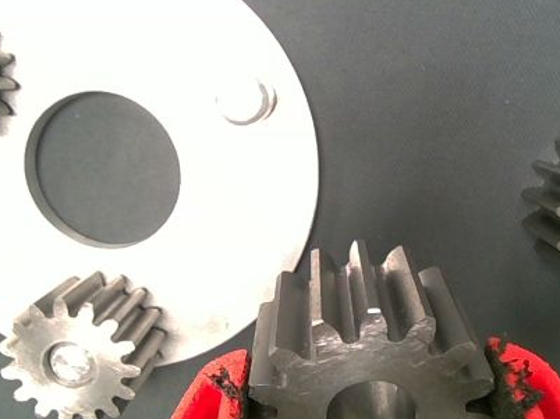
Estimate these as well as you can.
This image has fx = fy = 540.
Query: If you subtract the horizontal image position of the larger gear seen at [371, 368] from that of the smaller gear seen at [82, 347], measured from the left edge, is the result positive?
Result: no
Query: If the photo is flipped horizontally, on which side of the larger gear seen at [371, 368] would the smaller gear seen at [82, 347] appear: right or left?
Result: right
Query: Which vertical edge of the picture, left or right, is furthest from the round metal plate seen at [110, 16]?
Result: right
